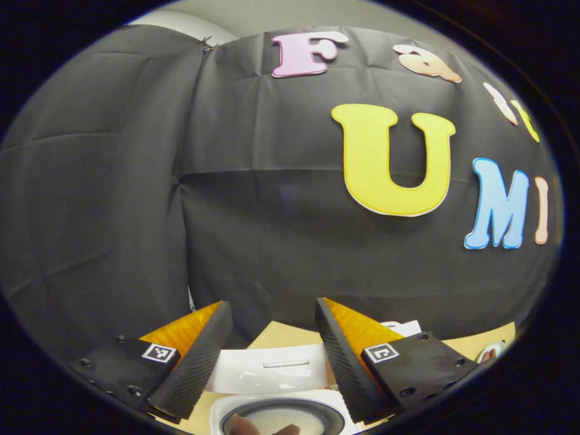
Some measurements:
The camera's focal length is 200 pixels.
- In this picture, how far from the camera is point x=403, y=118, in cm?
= 40.1
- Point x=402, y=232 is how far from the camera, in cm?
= 46.1
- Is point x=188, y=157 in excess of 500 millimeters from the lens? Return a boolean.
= True
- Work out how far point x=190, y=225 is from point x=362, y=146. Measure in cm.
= 62.1
